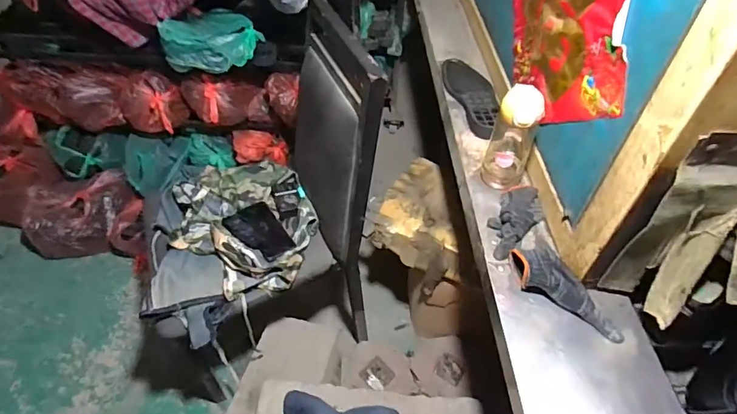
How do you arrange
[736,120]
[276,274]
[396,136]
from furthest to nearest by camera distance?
[396,136] → [276,274] → [736,120]

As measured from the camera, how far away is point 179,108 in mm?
1440

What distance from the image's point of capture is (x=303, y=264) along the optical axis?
1.010 m

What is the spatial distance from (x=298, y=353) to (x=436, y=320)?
413 millimetres

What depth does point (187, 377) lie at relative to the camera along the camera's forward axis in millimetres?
1196

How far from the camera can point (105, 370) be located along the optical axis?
1281 millimetres

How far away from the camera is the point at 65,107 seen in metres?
1.359

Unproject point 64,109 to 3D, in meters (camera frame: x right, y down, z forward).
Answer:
(-0.936, -0.300, 1.357)

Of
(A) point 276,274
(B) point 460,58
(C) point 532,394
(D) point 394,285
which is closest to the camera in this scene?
(C) point 532,394

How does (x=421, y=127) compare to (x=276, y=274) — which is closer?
(x=276, y=274)

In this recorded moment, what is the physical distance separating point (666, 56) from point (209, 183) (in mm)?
929

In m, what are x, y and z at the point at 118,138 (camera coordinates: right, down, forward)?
(-0.856, -0.236, 1.509)

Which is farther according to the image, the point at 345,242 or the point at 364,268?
the point at 364,268

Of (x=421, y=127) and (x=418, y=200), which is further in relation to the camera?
(x=421, y=127)

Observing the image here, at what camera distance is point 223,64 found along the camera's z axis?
1263mm

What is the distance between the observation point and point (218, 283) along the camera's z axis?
92.1 cm

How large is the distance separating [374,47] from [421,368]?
118.7 centimetres

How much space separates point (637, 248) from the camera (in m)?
0.600

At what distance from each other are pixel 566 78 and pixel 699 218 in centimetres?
27.9

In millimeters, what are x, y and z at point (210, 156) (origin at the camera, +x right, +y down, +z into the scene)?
(-565, -182, 1583)

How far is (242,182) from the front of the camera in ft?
3.562

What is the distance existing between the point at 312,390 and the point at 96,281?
942 mm

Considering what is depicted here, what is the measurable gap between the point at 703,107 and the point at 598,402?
384 millimetres
